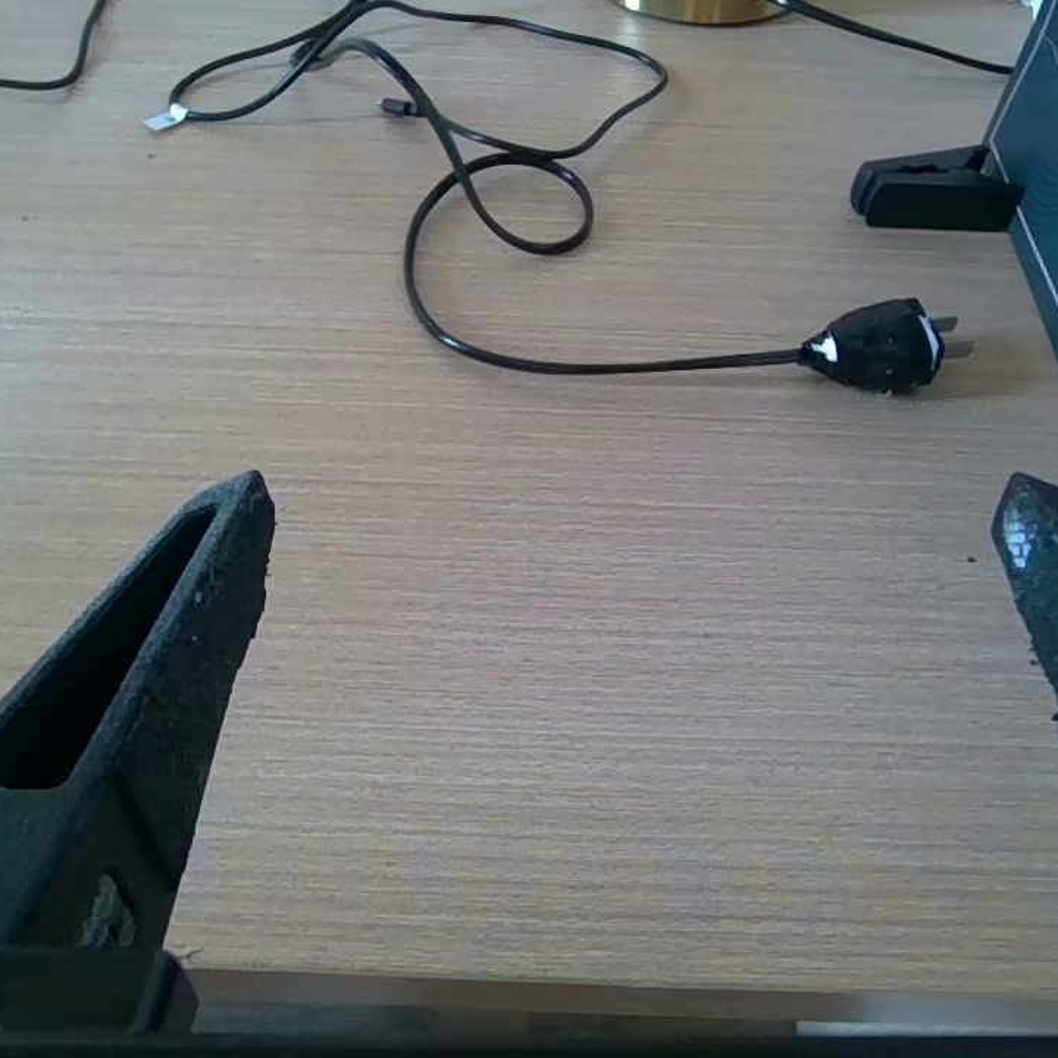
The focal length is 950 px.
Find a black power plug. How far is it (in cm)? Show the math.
Location: (880, 350)
Edges: (874, 304), (895, 393)
Apparent span = sqrt((895 - 874)^2 + (393 - 304)^2) = 91 px
Real span: about 3.2 cm
Depth = focal length * real span / apparent span = 950 * 3.2 / 91 = 33.4 cm
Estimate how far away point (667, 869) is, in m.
0.245
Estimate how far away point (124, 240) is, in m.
0.372
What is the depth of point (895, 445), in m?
0.329
